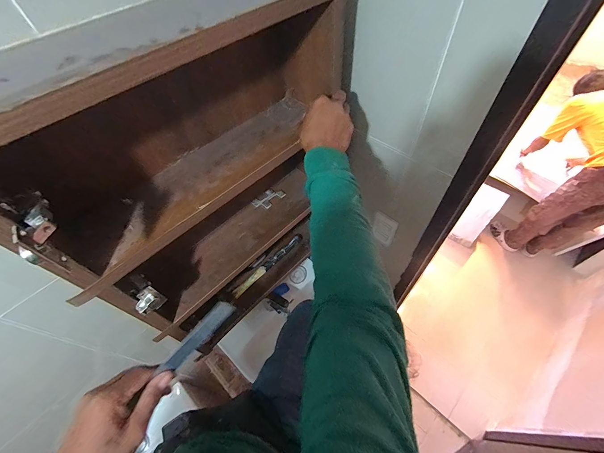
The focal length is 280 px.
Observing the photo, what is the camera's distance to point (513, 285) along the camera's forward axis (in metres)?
1.775

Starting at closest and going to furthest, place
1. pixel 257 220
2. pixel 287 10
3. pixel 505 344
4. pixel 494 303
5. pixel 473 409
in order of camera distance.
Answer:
pixel 287 10
pixel 257 220
pixel 473 409
pixel 505 344
pixel 494 303

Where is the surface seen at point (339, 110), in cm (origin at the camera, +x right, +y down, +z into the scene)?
(6.0, -18.5, 44.0)

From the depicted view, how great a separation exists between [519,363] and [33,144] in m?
2.088

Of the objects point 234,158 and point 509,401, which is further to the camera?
point 509,401

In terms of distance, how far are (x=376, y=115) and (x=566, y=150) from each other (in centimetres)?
193.7

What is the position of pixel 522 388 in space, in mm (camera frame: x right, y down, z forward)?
(1189, 878, 1486)

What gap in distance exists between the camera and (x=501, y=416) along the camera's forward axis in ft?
4.718

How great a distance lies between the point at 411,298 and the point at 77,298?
2054mm

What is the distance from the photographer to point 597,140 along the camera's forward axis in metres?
1.257

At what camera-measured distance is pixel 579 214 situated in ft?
4.705

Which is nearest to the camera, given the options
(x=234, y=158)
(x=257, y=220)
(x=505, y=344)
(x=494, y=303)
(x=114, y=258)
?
(x=114, y=258)

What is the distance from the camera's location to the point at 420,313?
1942mm

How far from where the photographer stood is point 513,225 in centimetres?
186.0

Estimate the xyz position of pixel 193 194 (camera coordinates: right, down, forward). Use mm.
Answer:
(-175, -52, 444)

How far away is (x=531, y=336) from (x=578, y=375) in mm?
372

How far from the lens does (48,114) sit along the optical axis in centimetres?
23.6

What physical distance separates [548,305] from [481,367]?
555mm

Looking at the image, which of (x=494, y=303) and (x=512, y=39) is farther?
(x=494, y=303)

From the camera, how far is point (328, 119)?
1.419ft

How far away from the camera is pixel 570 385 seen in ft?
3.948

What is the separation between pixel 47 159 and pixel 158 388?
311 mm

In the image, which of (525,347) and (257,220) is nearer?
(257,220)
